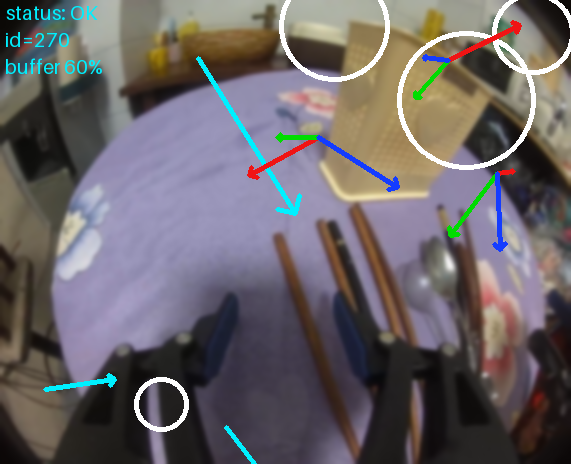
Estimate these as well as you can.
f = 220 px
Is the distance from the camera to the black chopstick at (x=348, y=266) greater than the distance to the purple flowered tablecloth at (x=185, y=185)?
No
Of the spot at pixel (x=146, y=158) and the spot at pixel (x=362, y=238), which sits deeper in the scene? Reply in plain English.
The more distant is the spot at pixel (x=146, y=158).
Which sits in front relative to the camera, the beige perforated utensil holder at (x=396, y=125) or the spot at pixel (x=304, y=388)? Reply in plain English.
That would be the spot at pixel (x=304, y=388).
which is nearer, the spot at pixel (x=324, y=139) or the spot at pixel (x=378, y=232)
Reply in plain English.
The spot at pixel (x=378, y=232) is closer.
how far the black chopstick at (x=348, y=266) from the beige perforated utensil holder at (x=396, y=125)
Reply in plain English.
My estimate is 11.1 cm.
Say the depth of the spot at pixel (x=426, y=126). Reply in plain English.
It's roughly 13.2 cm from the lens.
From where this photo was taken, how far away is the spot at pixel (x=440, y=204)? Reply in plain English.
Roughly 22.3 cm from the viewpoint.
